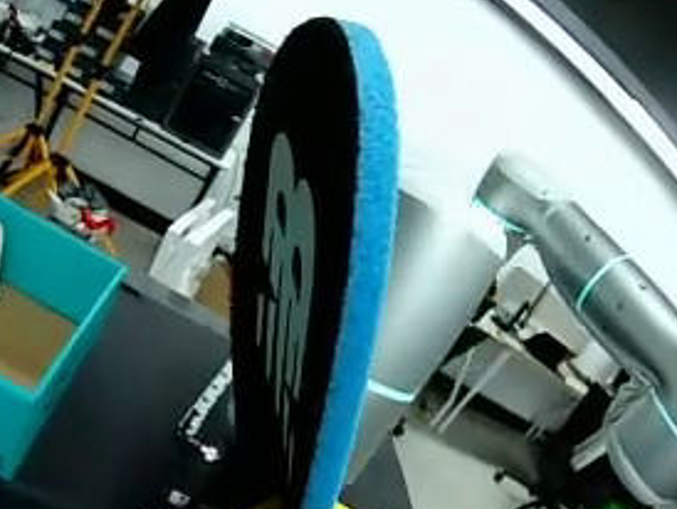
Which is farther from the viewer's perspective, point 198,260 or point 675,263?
point 675,263

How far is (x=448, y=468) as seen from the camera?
2.858m

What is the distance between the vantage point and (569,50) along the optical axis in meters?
2.870

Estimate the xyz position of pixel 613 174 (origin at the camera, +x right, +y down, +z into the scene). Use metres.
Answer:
(2.037, -0.625, 3.459)

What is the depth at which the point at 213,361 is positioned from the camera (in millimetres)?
958

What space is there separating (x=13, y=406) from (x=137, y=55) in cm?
206.6

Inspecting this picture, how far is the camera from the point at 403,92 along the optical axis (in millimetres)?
3120

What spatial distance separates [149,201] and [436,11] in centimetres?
218.0

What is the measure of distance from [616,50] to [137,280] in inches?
122.13

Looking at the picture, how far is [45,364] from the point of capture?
65.7 cm

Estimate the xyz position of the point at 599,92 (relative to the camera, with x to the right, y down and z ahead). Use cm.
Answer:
(185.7, -117.7, 327.3)

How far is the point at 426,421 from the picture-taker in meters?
3.265

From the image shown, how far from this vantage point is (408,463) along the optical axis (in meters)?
2.651

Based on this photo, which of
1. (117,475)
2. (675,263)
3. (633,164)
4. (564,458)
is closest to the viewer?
(117,475)

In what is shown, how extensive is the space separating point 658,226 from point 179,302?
388.6 cm

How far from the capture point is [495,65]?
10.301 feet

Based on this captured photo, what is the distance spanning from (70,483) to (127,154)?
2.889m

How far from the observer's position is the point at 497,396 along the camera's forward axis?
3.967 m

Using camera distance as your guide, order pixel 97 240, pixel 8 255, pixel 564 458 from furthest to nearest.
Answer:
pixel 564 458 > pixel 97 240 > pixel 8 255

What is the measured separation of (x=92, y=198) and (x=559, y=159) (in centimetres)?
293.6

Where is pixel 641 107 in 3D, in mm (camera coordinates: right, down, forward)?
(1954, -980, 2877)

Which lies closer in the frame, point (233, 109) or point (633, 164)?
point (233, 109)

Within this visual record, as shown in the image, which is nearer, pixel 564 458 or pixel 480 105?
pixel 564 458
